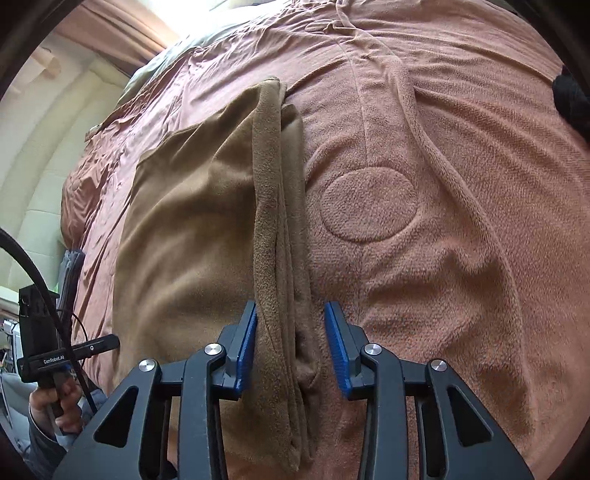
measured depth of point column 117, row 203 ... 42.5 cm
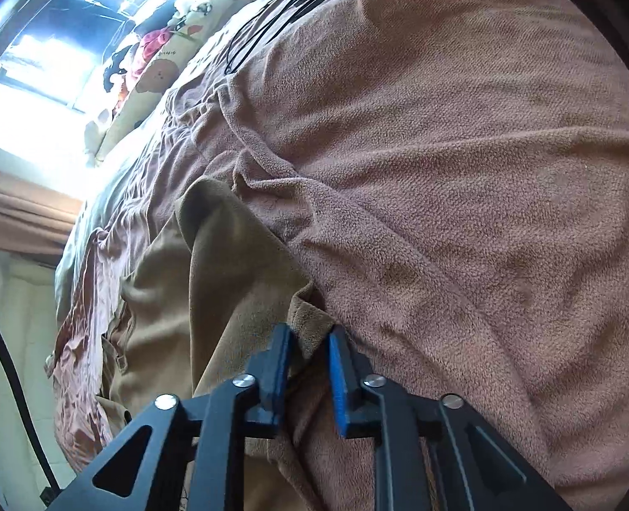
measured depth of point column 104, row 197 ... 62.8 cm
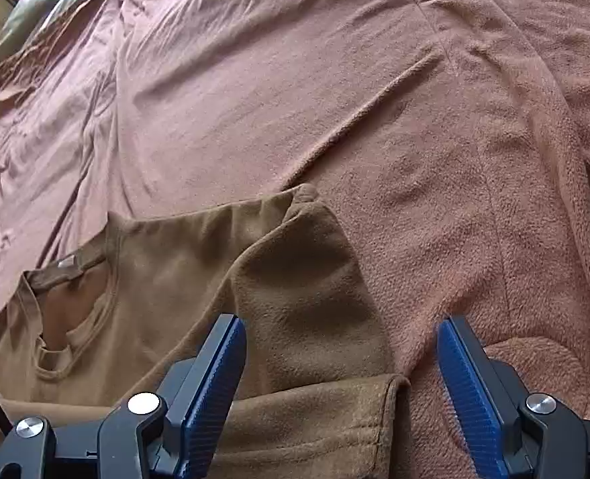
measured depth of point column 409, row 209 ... 19.3 cm
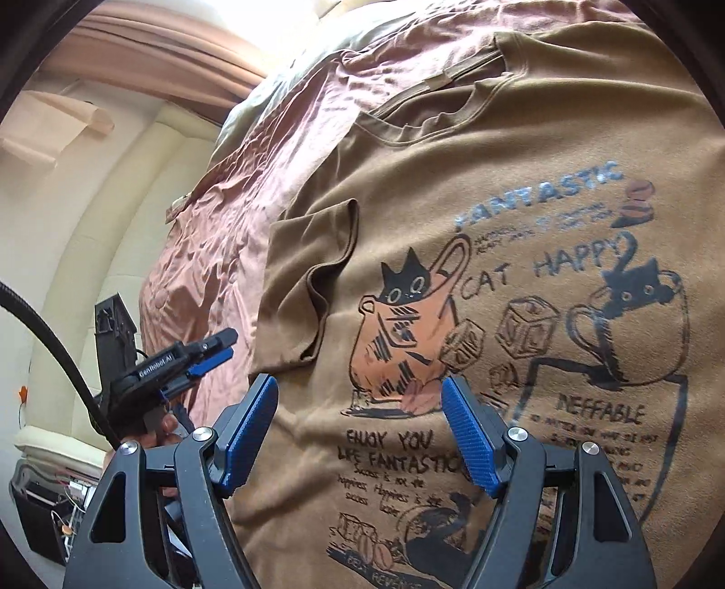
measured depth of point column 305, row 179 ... 33.1 cm
